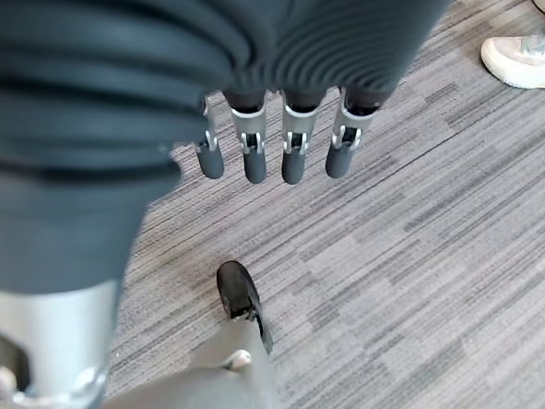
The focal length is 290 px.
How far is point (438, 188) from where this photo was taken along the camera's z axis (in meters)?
0.583

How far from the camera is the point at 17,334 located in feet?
0.245

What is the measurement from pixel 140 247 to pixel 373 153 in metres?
0.498

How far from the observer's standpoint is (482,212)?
0.565 m

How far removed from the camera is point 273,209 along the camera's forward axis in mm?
570

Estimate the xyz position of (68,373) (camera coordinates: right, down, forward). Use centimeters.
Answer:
(-6.1, 5.0, 8.3)

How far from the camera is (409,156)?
1.992ft

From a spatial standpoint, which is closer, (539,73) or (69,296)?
(69,296)

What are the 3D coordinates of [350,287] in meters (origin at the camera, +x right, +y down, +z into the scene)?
(0.142, 0.151, 0.523)

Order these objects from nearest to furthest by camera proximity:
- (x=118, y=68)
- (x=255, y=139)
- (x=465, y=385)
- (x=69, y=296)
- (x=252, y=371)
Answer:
(x=118, y=68) < (x=69, y=296) < (x=255, y=139) < (x=252, y=371) < (x=465, y=385)

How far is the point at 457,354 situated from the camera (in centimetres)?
49.1

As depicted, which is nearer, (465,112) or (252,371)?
(252,371)

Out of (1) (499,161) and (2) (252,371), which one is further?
(1) (499,161)

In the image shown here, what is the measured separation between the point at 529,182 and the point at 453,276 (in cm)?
25.3

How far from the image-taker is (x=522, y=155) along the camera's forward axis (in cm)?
60.2

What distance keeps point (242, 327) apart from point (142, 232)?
1.097 ft

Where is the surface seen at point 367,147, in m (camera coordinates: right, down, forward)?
(0.196, -0.118, 0.616)

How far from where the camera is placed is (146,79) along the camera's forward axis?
0.149 feet

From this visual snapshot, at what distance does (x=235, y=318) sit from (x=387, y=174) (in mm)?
402

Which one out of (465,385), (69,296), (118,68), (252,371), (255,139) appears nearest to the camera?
(118,68)

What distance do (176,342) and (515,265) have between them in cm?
62.0

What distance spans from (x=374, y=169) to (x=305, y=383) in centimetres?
41.8

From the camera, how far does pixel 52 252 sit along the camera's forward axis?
2.64 inches
